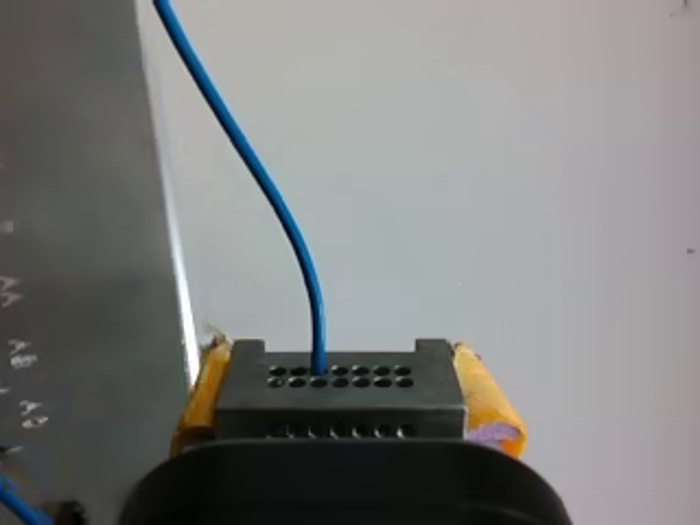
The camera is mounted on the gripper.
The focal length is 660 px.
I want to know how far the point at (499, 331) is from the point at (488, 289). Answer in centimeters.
Roughly 1.9 centimeters.
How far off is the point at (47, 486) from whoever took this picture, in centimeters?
It's about 20.7 centimeters away.
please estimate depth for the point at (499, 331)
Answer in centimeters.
I'd say 27.3 centimeters.
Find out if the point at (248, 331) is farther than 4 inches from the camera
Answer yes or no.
Yes
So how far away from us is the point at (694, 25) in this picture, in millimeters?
287 millimeters, roughly.
